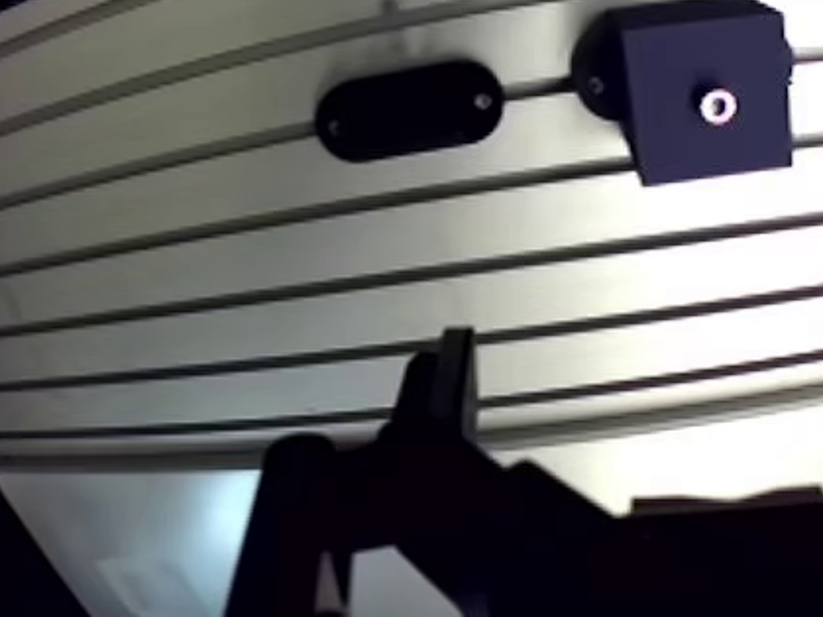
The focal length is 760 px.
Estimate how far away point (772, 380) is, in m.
0.480
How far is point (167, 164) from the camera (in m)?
0.426
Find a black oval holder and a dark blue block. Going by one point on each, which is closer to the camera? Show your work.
Black oval holder: at (409, 111), depth: about 38.9 cm
Dark blue block: at (702, 83), depth: about 32.4 cm
Compare the depths: 32.4 < 38.9
Closer to the camera: dark blue block
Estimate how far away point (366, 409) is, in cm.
49.5
